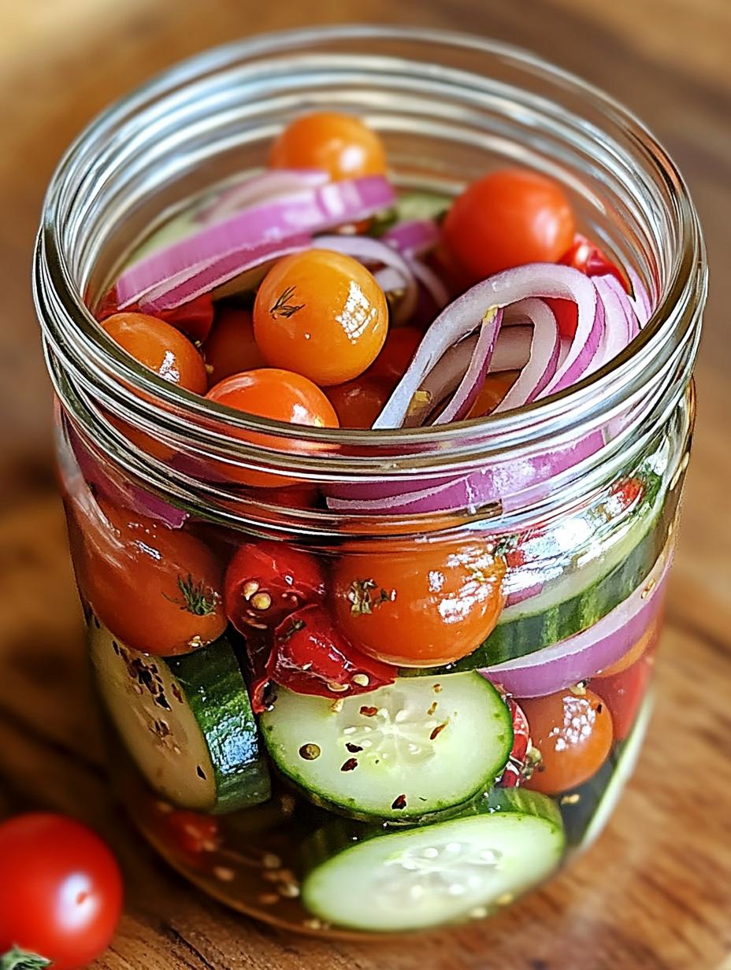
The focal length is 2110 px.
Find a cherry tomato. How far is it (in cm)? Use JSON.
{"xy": [417, 601], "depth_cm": 28.7}
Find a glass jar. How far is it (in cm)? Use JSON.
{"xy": [388, 576], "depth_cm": 28.8}
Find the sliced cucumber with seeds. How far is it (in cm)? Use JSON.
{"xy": [432, 864], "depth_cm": 32.0}
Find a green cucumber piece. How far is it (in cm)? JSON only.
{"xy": [573, 597], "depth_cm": 30.1}
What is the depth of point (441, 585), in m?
0.288
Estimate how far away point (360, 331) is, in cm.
30.0
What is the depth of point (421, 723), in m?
0.299
